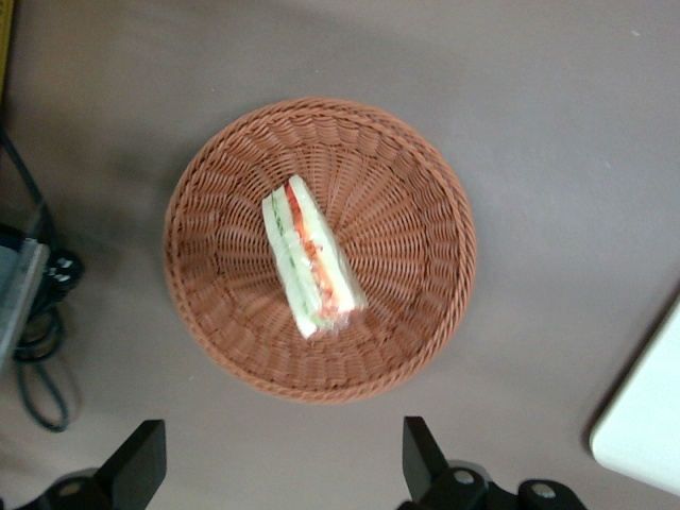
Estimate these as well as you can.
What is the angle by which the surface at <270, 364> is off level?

50°

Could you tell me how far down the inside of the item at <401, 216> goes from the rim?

4.0 centimeters

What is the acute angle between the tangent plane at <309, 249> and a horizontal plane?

39°

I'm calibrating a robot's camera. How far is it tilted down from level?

77°

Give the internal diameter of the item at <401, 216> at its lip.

27.6 centimeters

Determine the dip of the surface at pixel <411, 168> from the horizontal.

66°

